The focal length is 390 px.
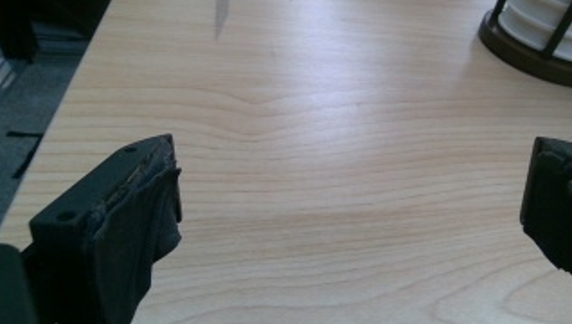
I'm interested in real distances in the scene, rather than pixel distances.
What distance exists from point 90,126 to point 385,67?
17.1 centimetres

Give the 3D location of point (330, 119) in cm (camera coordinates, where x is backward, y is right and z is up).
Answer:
(-20.1, 2.3, 2.2)

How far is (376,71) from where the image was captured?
0.789 feet

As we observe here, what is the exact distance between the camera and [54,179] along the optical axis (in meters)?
0.157

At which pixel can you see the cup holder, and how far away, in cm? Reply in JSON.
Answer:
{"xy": [551, 65], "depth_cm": 24.9}

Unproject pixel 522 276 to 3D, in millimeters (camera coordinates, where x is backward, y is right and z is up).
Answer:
(-144, 90, -44)

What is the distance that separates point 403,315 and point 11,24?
5.199ft

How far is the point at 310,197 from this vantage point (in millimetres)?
162

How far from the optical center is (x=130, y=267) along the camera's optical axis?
75 mm

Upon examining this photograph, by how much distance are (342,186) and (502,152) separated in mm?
94

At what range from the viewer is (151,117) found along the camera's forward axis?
18.7 cm

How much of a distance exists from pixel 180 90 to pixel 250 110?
3.9cm

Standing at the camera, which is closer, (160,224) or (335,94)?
(160,224)

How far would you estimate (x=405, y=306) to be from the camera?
13.2 cm

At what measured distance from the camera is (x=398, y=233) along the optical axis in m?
0.154

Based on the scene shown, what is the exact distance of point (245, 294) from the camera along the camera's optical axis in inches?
5.14

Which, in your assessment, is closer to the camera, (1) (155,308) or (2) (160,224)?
(2) (160,224)
